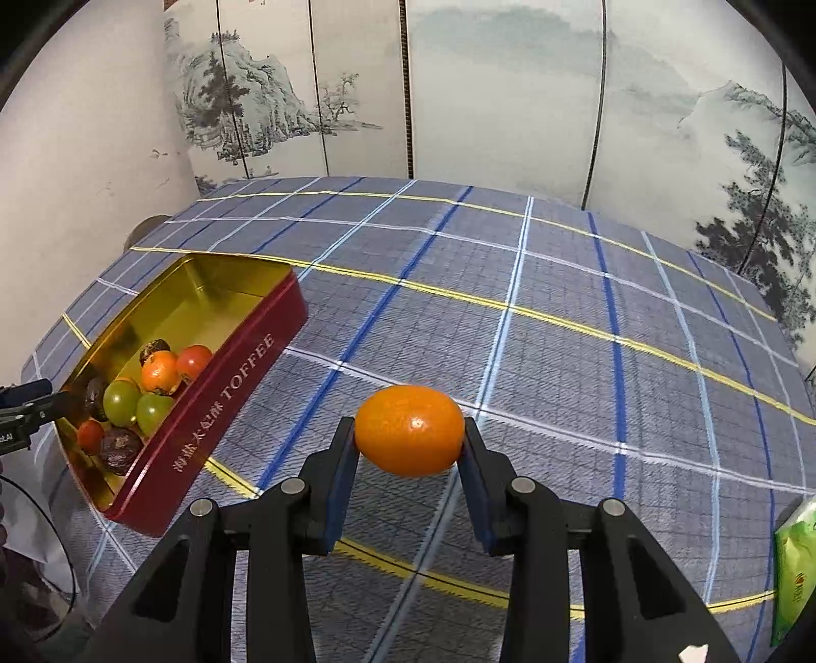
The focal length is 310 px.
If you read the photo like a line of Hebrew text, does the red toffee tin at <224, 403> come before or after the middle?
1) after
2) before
1
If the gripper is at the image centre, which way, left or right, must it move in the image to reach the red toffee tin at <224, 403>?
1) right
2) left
2
